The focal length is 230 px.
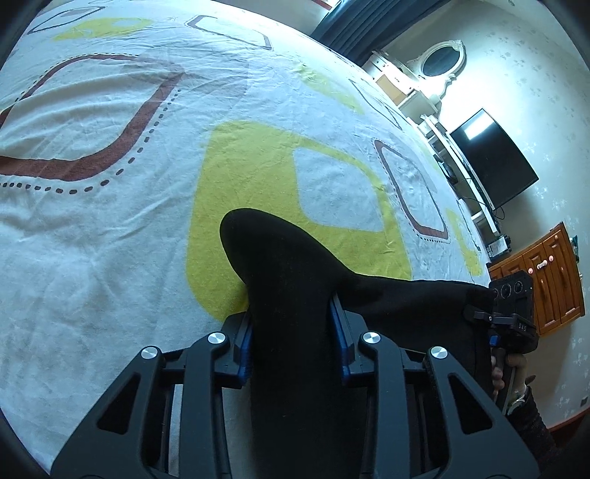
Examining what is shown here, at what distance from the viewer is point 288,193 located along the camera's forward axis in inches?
7.44

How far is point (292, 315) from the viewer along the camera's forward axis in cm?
9.5

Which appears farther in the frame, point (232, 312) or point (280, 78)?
point (280, 78)

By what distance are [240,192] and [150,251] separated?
0.257 ft

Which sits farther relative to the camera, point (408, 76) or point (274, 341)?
point (408, 76)

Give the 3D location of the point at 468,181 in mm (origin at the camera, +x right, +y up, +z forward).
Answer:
(1338, 438, 1334)

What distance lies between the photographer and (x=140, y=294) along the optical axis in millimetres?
95

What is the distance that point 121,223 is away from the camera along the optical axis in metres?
0.103

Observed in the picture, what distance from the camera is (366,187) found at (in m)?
0.278

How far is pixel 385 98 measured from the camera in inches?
36.75

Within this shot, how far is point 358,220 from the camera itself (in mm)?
231

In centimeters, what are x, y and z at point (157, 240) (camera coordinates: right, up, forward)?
(-7.8, -0.1, 11.3)

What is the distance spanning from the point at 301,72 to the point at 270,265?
0.485 meters

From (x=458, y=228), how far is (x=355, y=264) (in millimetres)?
528

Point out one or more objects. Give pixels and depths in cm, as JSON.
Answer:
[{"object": "patterned bedsheet", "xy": [110, 228], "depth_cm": 9.8}]

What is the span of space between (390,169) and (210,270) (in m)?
0.371

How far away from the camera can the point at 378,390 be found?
0.050 metres

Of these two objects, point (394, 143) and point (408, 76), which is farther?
point (408, 76)
